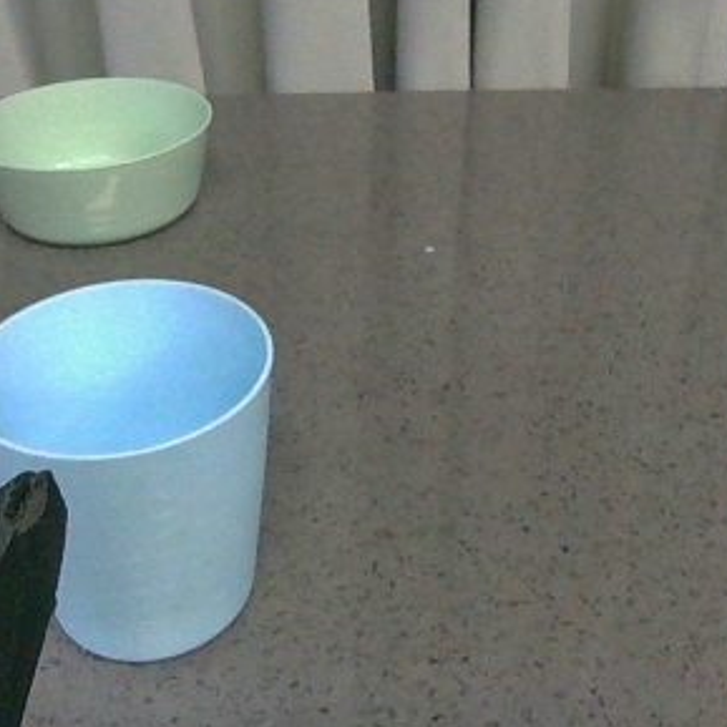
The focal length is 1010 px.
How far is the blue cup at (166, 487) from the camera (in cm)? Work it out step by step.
Physical span ~ 10.0 cm
Endpoints: (80, 289), (226, 624)
Span in pixels = sqrt((226 - 80)**2 + (624 - 289)**2) = 365 px
Distance from the camera = focal length * physical span / span in pixels = 1010 * 10.0 / 365 = 27.7 cm
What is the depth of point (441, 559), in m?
0.302
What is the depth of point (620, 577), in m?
0.295
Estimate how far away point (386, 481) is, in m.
0.332
